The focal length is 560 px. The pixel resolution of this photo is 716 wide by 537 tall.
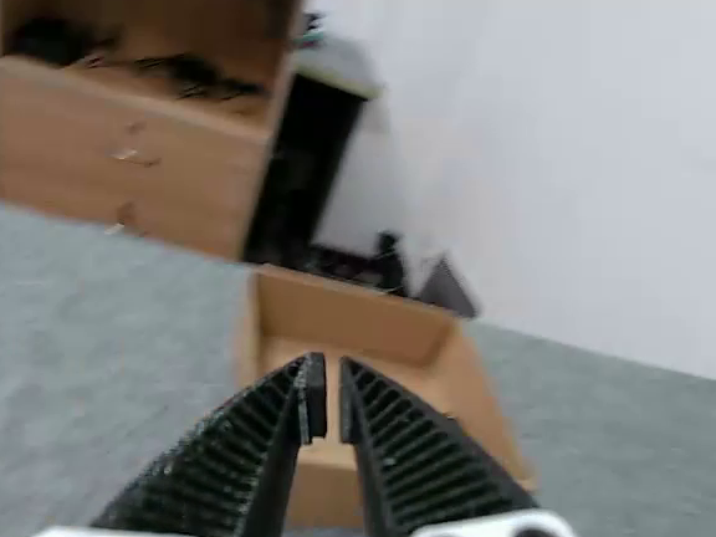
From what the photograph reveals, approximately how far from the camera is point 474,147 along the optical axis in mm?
1365

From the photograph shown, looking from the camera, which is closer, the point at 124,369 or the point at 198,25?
the point at 124,369

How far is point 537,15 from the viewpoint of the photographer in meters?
1.178

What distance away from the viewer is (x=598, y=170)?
972 millimetres

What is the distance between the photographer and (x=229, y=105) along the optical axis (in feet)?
3.718

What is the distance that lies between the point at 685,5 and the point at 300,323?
0.775 meters

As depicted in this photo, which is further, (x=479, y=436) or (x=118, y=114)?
(x=118, y=114)

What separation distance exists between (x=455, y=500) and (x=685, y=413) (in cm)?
57.4

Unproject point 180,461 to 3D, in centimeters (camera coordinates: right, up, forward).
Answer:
(-2.9, -3.2, 9.3)

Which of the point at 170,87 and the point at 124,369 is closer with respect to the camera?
the point at 124,369

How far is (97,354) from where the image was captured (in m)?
0.416

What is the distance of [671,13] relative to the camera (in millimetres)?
859

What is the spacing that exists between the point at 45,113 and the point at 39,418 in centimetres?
77.9

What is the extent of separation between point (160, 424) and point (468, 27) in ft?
4.334

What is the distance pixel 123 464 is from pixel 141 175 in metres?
0.812

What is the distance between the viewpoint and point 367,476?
0.095 meters

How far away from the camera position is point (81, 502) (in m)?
0.323

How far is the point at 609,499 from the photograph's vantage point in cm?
44.2

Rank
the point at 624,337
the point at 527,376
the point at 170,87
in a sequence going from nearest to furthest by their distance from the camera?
the point at 527,376
the point at 624,337
the point at 170,87

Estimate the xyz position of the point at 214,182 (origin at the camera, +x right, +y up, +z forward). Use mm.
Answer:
(-280, 168, 1092)

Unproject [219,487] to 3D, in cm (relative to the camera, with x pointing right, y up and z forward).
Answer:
(-2.2, -3.5, 9.0)

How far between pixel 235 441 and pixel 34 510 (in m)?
0.287

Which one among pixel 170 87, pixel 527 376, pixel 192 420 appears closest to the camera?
pixel 192 420
